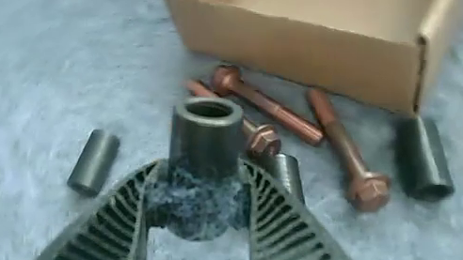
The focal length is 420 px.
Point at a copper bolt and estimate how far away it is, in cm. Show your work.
Position in the image: (227, 83)
Edge pixels: (213, 73), (321, 131)
Size in pixels = √((321 − 213)² + (131 − 73)²) = 123 px
Real size ≈ 7.2 cm
Depth = focal length × real size ÷ size in pixels = 420 × 7.2 ÷ 123 = 24.6 cm
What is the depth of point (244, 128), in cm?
22.5
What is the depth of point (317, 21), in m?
0.278
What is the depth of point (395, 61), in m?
0.194
